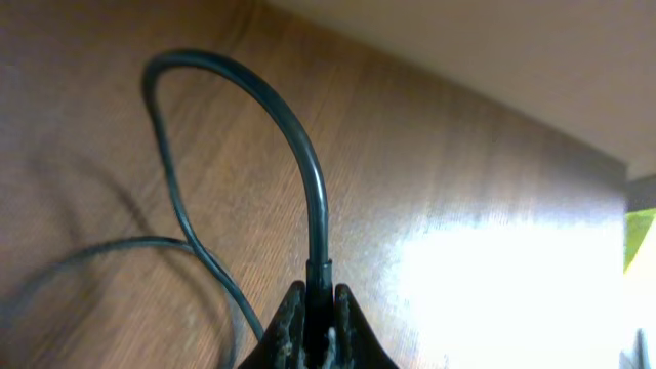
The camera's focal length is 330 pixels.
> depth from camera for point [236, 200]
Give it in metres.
Point [236, 200] sits about 0.249 metres away.
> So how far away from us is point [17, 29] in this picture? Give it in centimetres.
It's 25.7 centimetres away.
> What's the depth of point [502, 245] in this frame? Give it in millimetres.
About 278 millimetres.
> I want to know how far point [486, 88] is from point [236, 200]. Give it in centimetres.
Close to 24.8 centimetres.
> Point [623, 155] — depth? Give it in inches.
It's about 12.6 inches away.
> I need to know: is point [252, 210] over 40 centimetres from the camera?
no
